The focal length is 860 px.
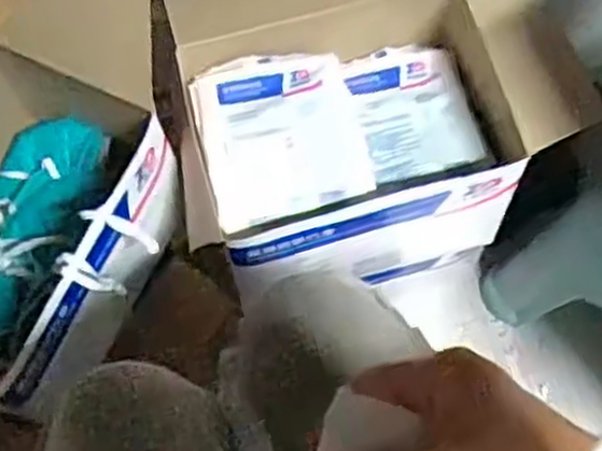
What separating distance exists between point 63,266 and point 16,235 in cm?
17.4

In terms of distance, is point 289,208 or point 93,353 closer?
point 289,208

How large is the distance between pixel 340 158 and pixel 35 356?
295mm

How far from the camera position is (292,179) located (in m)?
0.725

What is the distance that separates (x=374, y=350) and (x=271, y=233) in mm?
211

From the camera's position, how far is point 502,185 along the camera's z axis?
701 mm

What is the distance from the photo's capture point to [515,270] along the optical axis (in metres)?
0.963

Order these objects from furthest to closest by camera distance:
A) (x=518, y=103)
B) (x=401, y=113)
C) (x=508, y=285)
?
(x=508, y=285), (x=401, y=113), (x=518, y=103)

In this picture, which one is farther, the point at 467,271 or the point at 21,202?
the point at 467,271

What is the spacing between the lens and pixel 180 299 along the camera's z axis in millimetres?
832

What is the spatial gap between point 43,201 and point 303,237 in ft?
0.867

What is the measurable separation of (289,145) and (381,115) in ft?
0.342

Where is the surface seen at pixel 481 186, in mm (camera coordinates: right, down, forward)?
(149, -32, 707)

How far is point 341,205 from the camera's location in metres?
0.714

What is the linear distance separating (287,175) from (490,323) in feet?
1.294

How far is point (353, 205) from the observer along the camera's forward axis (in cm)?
71.4

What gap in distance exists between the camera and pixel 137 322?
0.824 metres

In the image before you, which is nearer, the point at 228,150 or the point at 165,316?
the point at 228,150

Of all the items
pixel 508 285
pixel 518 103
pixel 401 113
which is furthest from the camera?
pixel 508 285

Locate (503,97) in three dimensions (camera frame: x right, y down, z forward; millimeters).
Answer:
(171, -108, 725)

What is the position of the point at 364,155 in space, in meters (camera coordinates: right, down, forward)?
(0.055, -0.061, 0.746)

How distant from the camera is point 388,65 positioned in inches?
32.03

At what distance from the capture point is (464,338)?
1.011 metres
